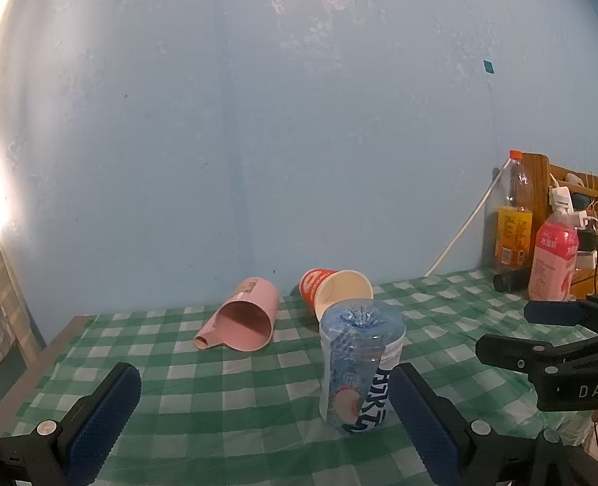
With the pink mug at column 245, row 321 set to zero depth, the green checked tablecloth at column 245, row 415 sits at -14.9 centimeters.
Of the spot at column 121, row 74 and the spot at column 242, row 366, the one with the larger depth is the spot at column 121, row 74.
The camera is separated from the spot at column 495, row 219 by 57.9 centimeters.
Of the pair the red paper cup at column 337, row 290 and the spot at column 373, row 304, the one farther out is the red paper cup at column 337, row 290.
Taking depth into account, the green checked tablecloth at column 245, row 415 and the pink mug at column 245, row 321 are 16.1 centimeters apart.
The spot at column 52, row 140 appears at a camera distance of 37.3 centimeters.
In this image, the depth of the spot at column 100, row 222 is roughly 42.9 centimeters.
